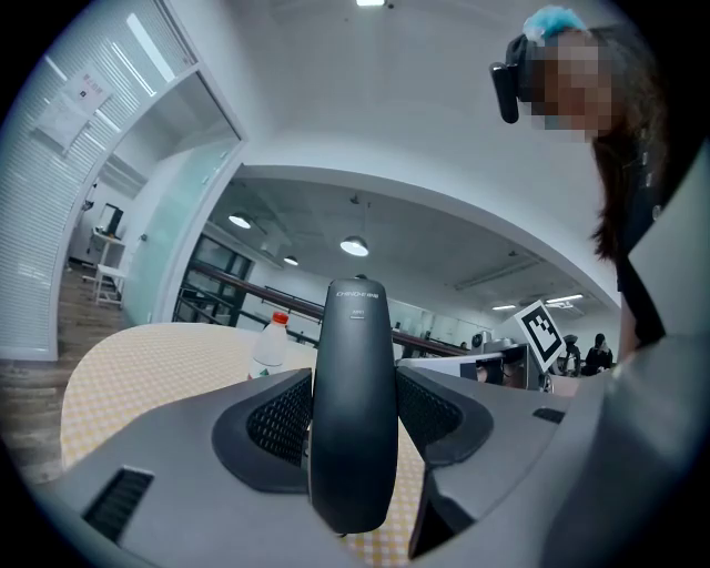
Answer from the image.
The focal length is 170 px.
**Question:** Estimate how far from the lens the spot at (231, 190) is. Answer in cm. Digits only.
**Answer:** 327.7

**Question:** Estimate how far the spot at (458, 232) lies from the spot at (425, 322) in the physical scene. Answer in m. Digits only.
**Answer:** 3.799

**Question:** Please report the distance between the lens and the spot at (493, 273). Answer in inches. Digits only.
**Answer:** 164.6

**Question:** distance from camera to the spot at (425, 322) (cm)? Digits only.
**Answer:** 600.7

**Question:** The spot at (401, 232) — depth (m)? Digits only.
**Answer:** 4.028

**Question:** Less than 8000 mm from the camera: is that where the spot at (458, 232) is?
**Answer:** yes

